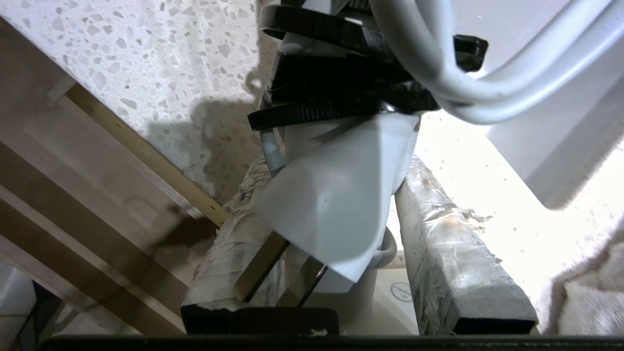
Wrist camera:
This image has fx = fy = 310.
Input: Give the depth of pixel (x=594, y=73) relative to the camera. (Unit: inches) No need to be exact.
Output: 12
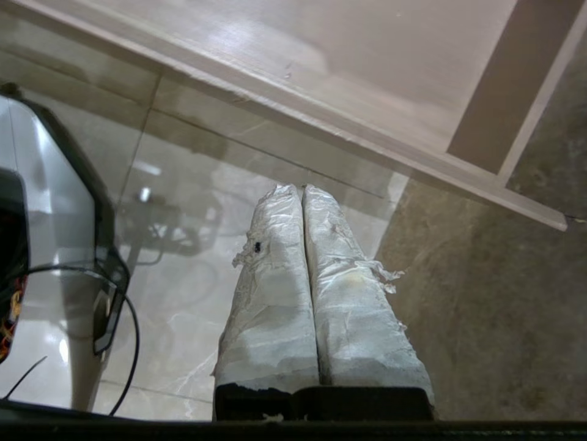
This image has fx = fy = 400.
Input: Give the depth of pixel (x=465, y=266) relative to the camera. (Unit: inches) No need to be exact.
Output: 27
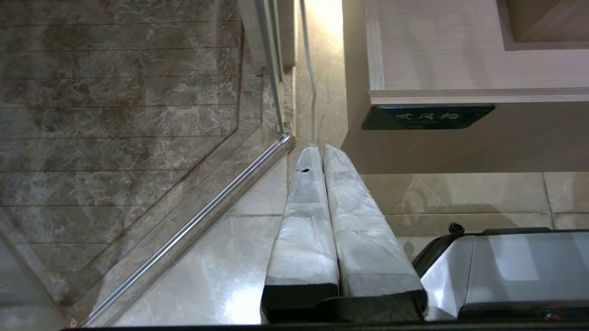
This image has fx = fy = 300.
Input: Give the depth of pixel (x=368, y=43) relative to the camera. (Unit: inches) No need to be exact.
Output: 13
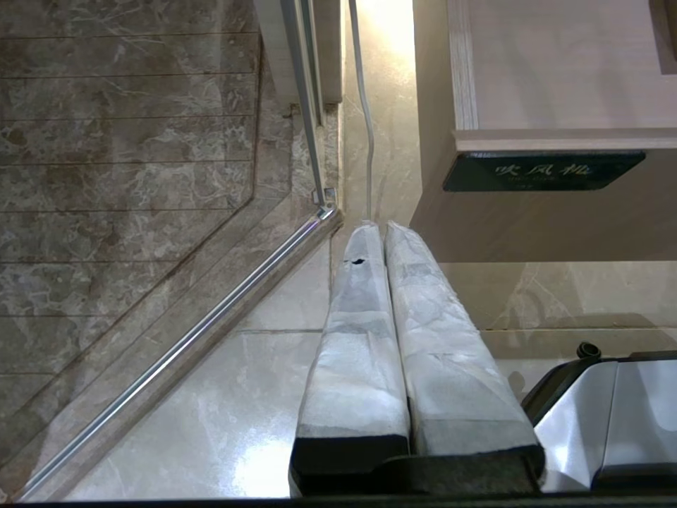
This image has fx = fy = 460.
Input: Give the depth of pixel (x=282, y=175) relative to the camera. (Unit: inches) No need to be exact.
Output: 28
